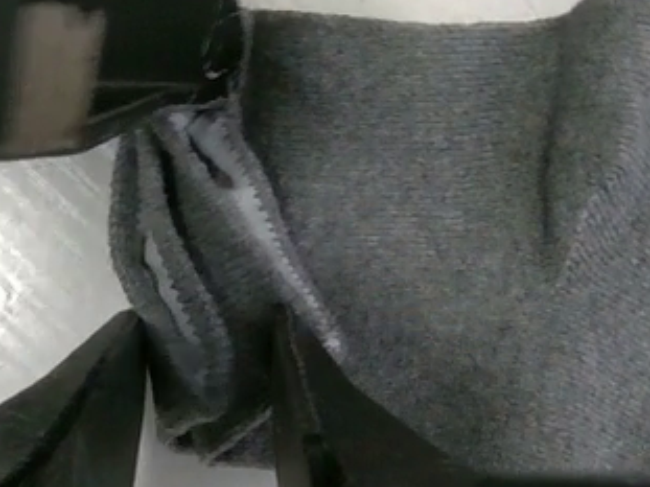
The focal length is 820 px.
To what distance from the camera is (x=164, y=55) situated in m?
0.110

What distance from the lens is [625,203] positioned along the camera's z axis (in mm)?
158

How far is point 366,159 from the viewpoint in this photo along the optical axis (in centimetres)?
15.4

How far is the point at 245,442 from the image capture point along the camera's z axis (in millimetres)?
153

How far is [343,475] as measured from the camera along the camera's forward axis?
3.06 inches

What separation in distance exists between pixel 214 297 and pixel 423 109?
0.170 feet

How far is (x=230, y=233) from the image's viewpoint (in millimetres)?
147

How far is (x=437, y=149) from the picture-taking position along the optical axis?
6.14 inches

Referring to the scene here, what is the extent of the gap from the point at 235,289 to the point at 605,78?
7.7 centimetres

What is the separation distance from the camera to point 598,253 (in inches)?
6.26

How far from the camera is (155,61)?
0.354 feet

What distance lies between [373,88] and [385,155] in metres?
0.013

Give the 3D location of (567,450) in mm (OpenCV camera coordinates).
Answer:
(45, 39, 161)

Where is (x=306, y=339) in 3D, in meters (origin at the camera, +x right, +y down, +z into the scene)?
(-0.003, 0.015, 0.130)

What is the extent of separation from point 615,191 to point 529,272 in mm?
21

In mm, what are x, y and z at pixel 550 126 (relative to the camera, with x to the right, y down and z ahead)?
(42, -22, 157)

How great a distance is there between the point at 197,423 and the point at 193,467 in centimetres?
1.1

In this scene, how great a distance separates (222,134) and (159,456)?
6.2cm
